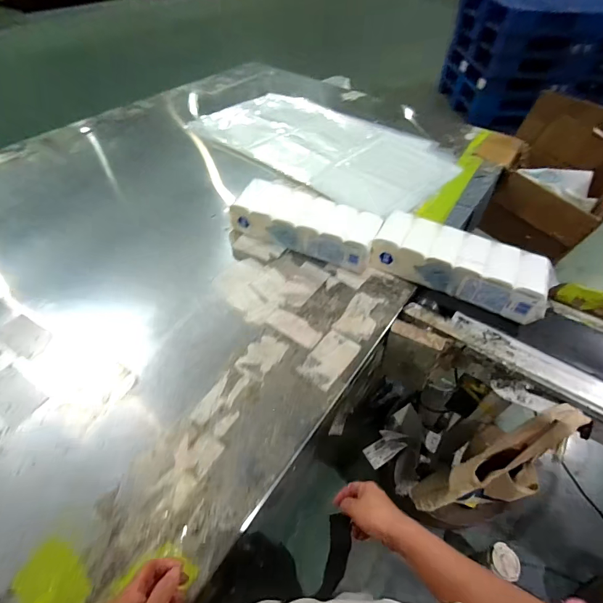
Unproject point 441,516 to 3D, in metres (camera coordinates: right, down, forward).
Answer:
(0.447, 0.689, 1.110)

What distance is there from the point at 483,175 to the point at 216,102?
1200 millimetres

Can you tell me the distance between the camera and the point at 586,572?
1172 mm

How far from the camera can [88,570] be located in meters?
0.475

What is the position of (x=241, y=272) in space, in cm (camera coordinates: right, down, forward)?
(-14.9, -7.1, 85.7)

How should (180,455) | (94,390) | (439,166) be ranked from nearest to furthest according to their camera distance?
(180,455) → (94,390) → (439,166)

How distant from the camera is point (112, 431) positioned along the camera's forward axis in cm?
60.4

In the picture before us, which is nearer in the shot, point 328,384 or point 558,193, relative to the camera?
point 328,384

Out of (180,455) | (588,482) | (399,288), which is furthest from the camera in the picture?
(588,482)

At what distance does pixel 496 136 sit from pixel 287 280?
3.674ft

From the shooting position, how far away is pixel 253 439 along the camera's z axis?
59.1 cm

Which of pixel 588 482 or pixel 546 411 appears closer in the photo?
pixel 546 411

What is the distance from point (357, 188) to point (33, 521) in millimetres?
1066

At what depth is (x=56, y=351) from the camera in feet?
2.294

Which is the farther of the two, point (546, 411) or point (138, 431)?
point (546, 411)

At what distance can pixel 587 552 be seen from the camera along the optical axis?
119.2 centimetres

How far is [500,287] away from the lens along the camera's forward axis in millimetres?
731

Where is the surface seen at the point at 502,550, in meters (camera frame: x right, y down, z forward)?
(0.595, 0.737, 1.029)

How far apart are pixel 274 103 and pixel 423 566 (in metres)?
1.633

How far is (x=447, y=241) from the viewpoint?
0.820 meters

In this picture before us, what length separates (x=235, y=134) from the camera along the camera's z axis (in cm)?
131.9

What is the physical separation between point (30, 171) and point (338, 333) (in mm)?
1091

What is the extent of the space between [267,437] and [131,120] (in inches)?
55.24
